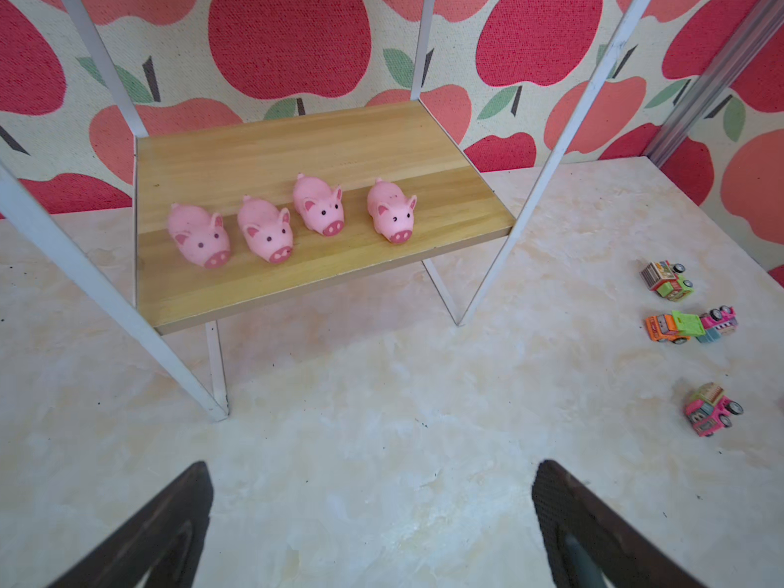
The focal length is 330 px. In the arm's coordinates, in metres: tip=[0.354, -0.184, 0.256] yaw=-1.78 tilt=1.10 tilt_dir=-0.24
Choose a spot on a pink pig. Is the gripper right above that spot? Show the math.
Pink pig: at (198, 233)
Going straight down, the gripper lands at: (353, 526)
Offset right in the image ≈ -0.108 m
Offset up in the image ≈ 0.140 m
Image right, in the arm's axes = (cos(yaw), sin(yaw)) = (cos(-1.78), sin(-1.78)) = (-0.208, -0.978)
Image up, in the arm's axes = (-sin(yaw), cos(yaw)) = (0.978, -0.208)
Move = offset right × image right + offset up × image up = -0.108 × (-0.208, -0.978) + 0.140 × (0.978, -0.208) = (0.159, 0.077) m
Target = tip + move = (0.354, -0.184) + (0.159, 0.077) = (0.513, -0.107) m
Distance to move = √(0.159² + 0.077²) = 0.177 m
Lined up (within 0.02 m)? 0.177 ≥ 0.02, so no
